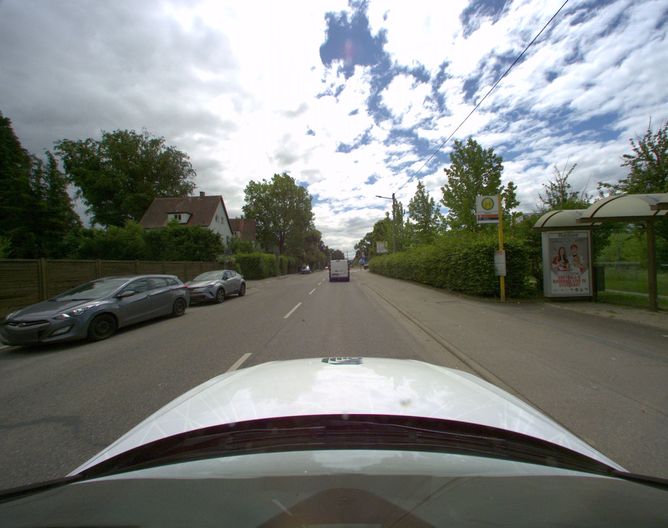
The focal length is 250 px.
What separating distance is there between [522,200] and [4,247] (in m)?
23.2

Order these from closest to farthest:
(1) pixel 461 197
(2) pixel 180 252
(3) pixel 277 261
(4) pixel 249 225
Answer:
(1) pixel 461 197 → (2) pixel 180 252 → (3) pixel 277 261 → (4) pixel 249 225

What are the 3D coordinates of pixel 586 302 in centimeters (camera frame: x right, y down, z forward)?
(739, 117, 744)

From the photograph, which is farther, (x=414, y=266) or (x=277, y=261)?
(x=277, y=261)

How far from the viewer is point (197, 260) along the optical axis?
19700 mm

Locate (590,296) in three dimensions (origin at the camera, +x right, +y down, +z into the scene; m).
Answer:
(7.78, 1.05, 7.72)

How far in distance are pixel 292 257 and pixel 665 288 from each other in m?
45.4

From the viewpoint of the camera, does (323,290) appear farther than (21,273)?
Yes

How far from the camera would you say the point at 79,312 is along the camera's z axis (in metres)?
5.52

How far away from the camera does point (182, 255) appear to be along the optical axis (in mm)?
19287

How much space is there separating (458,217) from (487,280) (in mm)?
6427

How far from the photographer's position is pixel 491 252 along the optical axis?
344 inches

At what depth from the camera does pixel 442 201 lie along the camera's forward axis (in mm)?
14056

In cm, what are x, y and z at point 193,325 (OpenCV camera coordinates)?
(-402, 172, 692)

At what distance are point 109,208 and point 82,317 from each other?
164ft

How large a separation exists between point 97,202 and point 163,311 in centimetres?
4842

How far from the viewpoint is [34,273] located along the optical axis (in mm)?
8206

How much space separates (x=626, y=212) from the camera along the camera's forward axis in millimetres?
6140

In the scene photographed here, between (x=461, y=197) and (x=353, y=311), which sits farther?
(x=461, y=197)

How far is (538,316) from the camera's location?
19.6 ft

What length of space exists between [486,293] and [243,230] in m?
49.5

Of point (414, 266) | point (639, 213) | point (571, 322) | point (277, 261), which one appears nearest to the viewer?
point (571, 322)

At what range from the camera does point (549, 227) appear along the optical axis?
7.75 metres
